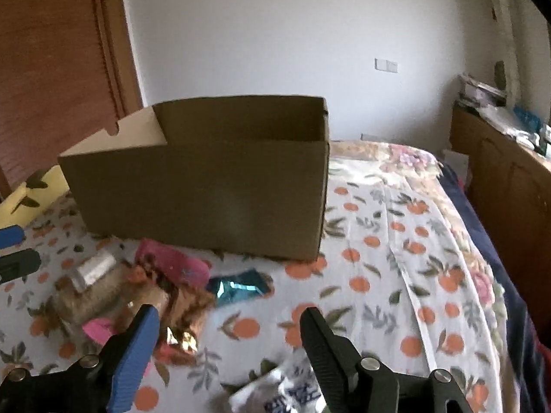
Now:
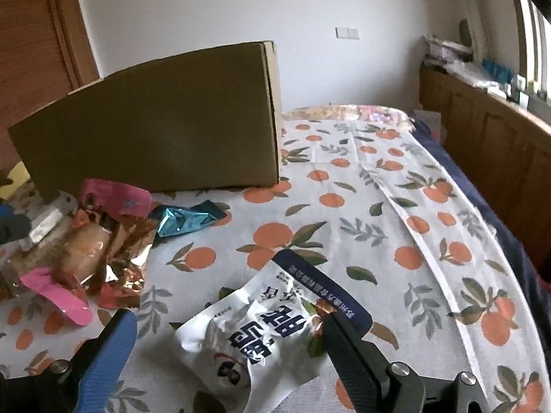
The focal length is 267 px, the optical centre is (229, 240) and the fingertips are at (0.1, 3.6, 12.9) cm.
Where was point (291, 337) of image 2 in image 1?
[307, 405]
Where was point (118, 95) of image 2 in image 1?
[179, 159]
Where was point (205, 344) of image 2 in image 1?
[247, 408]
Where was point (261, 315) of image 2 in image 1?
[288, 390]
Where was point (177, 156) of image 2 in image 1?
[230, 223]
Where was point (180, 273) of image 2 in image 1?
[229, 340]
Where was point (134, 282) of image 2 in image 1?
[189, 344]
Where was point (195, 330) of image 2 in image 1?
[240, 399]
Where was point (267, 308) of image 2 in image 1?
[293, 384]
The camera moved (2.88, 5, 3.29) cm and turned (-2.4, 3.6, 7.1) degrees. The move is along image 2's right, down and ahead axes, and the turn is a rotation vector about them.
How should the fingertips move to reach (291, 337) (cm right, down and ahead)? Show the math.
Same point in image 1: (307, 405)
Lens distortion: too large to triangulate
Depth by eye ≈ 11.1 cm
Right of the camera ≈ 2.8 cm
Down from the camera ≈ 4.3 cm
From the fingertips = (right, down, depth) − fingertips = (2.8, 4.3, 11.1) − (0.1, 3.6, 12.9) = (2.7, 0.7, -1.8) cm
Would closing now pinch that exact spot? maybe
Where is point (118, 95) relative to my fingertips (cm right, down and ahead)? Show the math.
Same point in image 1: (179, 159)
Lens distortion: too large to triangulate
Depth by eye ≈ 18.4 cm
Right of the camera ≈ -9.2 cm
Down from the camera ≈ -12.1 cm
From the fingertips = (right, down, depth) − fingertips = (-9.2, -12.1, 18.4) − (0.1, 3.6, 12.9) = (-9.3, -15.7, 5.5) cm
Would closing now pinch that exact spot? no
